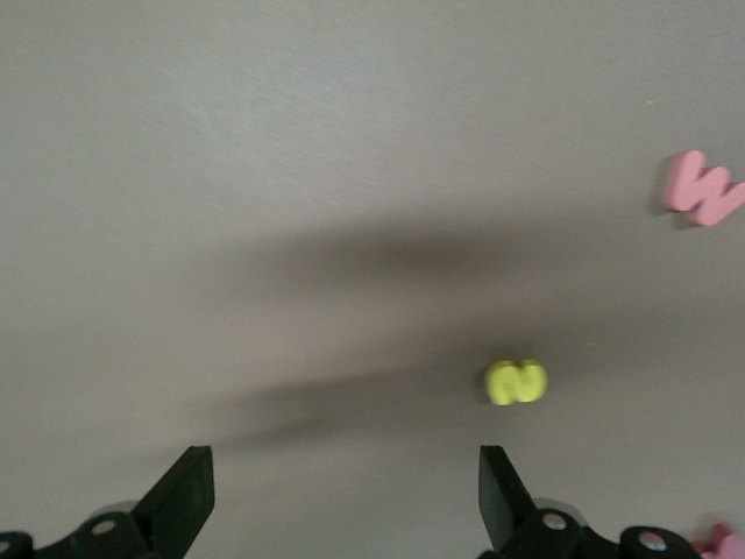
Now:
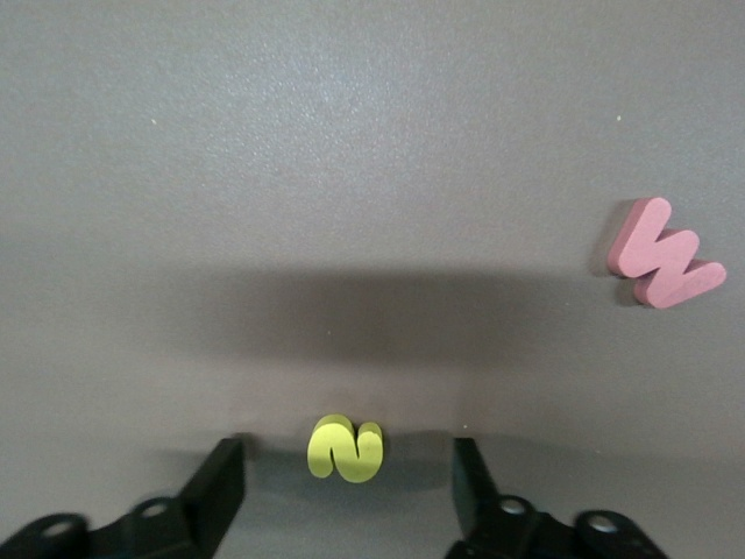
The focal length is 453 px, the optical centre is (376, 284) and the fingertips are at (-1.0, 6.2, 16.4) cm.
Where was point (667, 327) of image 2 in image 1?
[718, 236]
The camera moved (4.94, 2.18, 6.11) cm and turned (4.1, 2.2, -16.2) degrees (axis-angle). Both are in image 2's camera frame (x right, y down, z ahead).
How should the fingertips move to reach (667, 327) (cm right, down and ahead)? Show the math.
In image 1: (718, 236)
Lens distortion: small
Corrected for the turn = (718, 236) rotated by (-4.1, -2.2, 16.2) degrees = (688, 361)
Disparity in y = 361 − 327 = 34 px
Pixels from centre = 361 − 284 = 77 px
Depth = (focal length × move down − pixels from centre × move ahead) ÷ disparity = (453 × 2.18 − 77 × 6.11) ÷ 34 = (987.54 − 470.47) ÷ 34 = 517.07 ÷ 34 = 15.2 cm
Right of the camera = (x − centre x) × depth ÷ focal length = (667 − 376) × 15.2 ÷ 453 = 9.8 cm
Down from the camera = (y − centre y) × depth ÷ focal length = (327 − 284) × 15.2 ÷ 453 = 1.4 cm
From the fingertips = (right, down, depth) − fingertips = (9.8, 1.4, 15.2) − (-1.0, 6.2, 16.4) = (10.8, -4.8, -1.2) cm
Between the fingers? no
